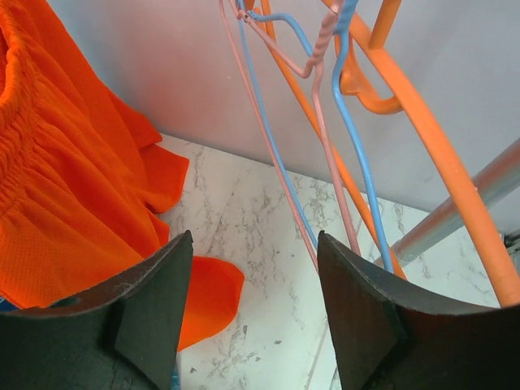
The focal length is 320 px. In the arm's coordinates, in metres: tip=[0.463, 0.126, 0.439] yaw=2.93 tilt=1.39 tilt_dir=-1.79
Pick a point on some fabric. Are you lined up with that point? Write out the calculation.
Fabric: pixel (87, 178)
Spot straight below the gripper: (254, 338)
Offset right in the image ≈ -0.140 m
Offset up in the image ≈ 0.090 m
Image right, in the arm's axes = (cos(yaw), sin(yaw)) = (cos(2.93), sin(2.93)) = (-0.978, 0.210)
Image up, in the arm's axes = (-sin(yaw), cos(yaw)) = (-0.210, -0.978)
Move = offset right × image right + offset up × image up = -0.140 × (-0.978, 0.210) + 0.090 × (-0.210, -0.978) = (0.118, -0.117) m
Goal = tip + move = (0.463, 0.126) + (0.118, -0.117) = (0.581, 0.009) m
Distance to move = √(0.118² + (-0.117)²) = 0.166 m
Lined up (within 0.02 m)? 0.166 ≥ 0.02, so no
